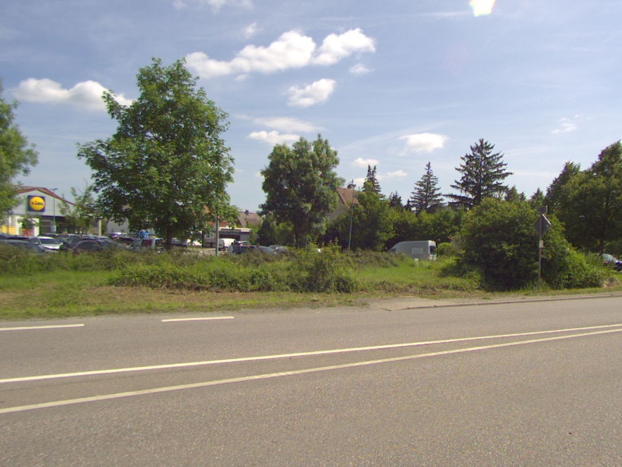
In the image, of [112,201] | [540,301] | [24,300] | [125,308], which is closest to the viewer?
[125,308]

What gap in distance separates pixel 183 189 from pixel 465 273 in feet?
46.9

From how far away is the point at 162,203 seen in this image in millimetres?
20743

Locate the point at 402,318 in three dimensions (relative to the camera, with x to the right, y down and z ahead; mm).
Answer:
(1981, 1769, 9966)

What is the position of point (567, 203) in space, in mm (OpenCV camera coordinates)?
(19800, -2197, 35850)

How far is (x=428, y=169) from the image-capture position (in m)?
75.4

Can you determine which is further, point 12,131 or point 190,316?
point 12,131

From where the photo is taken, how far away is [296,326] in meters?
8.73

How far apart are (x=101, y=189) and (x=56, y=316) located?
11436mm

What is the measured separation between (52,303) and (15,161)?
25.2 feet

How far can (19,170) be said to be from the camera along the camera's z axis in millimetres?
16728

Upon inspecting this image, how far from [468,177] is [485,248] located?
47.1m

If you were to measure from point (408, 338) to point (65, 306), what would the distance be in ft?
25.3

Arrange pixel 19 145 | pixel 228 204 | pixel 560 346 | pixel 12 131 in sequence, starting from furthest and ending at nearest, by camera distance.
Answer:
pixel 228 204 > pixel 19 145 > pixel 12 131 > pixel 560 346

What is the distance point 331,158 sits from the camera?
29505 mm

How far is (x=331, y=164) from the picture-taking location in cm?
2946

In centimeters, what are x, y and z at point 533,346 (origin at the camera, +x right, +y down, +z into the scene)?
(347, 170, 717)

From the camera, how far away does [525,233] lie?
2347 cm

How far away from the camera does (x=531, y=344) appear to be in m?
7.48

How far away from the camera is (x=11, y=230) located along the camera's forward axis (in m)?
58.9

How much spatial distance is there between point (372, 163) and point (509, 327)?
68.8 metres

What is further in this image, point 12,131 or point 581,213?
point 581,213
